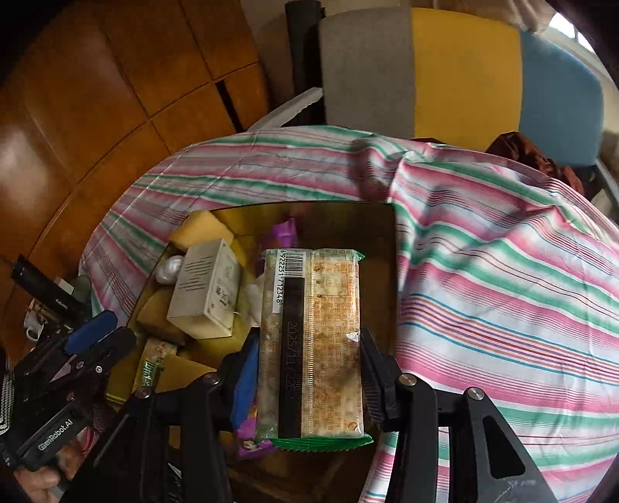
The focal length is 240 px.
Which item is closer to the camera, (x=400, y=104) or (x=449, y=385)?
(x=449, y=385)

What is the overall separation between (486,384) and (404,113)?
2.818 ft

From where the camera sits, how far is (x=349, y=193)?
31.5cm

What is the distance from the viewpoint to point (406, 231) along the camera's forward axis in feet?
0.82

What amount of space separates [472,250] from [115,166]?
3.440 feet

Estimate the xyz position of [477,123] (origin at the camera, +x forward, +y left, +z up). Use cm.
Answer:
(52.4, -56.3, 48.9)

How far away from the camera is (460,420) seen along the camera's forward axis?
57 millimetres

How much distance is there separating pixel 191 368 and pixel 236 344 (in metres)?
0.07

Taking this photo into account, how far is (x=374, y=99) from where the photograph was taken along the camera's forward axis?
68.7cm

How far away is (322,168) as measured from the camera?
365mm

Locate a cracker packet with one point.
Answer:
[312,341]

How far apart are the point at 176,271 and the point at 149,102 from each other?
89.4cm

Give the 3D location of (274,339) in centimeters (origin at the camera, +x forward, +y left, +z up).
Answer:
(10.6, 1.5, -3.2)

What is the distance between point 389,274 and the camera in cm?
23.3

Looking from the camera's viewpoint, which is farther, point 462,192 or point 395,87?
point 395,87

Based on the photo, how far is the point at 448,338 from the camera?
0.18 meters

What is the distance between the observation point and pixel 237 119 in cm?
100.1

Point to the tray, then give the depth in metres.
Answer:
[381,232], 0.246 metres

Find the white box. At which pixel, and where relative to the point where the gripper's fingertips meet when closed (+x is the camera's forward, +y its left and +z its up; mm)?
[205,294], offset (77, 96, 14)

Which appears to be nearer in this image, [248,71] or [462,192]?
[462,192]

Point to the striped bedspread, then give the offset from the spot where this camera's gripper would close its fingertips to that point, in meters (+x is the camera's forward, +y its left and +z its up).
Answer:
(503, 271), offset (0.072, -0.219, 0.035)
